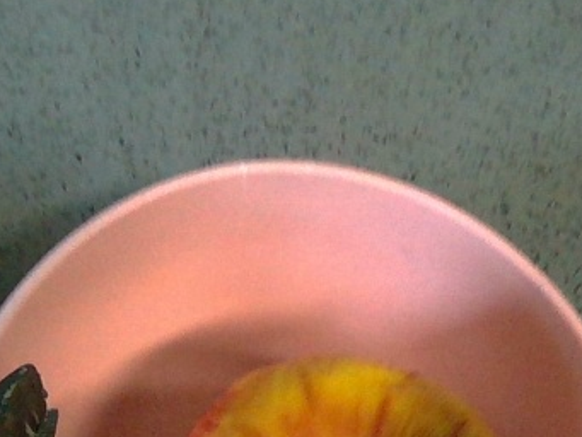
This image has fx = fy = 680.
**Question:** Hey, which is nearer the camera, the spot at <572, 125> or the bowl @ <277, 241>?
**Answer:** The bowl @ <277, 241>.

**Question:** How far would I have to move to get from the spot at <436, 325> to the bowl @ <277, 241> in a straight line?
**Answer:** 4.3 cm.

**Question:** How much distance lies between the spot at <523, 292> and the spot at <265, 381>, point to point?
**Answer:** 5.8 cm.

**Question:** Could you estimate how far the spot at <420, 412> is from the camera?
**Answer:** 12.2 cm.

